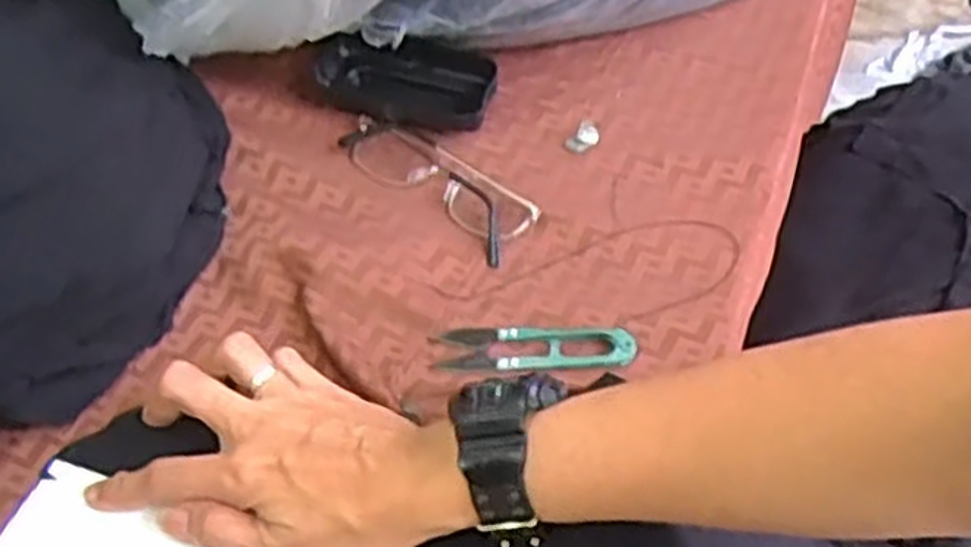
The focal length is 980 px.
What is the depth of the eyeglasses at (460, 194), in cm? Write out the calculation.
Endpoints: (358, 117), (518, 236)
Real size ≈ 11.4 cm
Size in the image = √((518 − 358)² + (236 − 117)²) = 199 px
Distance from the camera = focal length × real size ÷ size in the image = 980 × 11.4 ÷ 199 = 56.1 cm
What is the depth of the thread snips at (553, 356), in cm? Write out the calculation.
Endpoints: (434, 340), (637, 340)
Real size ≈ 10.3 cm
Size in the image = 637 − 434 = 203 px
Distance from the camera = focal length × real size ÷ size in the image = 980 × 10.3 ÷ 203 = 49.7 cm
